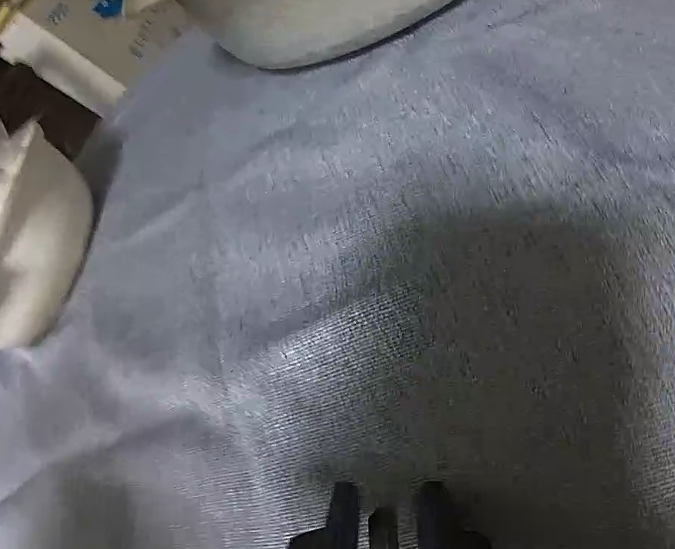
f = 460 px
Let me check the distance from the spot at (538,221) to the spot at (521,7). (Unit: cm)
12.5 cm

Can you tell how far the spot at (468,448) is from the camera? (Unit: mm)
113 mm

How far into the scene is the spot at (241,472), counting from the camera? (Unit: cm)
14.8 cm

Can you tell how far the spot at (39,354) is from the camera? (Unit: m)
0.284 m

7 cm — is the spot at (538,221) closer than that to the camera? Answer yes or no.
No

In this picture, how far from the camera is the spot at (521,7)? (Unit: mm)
177 mm

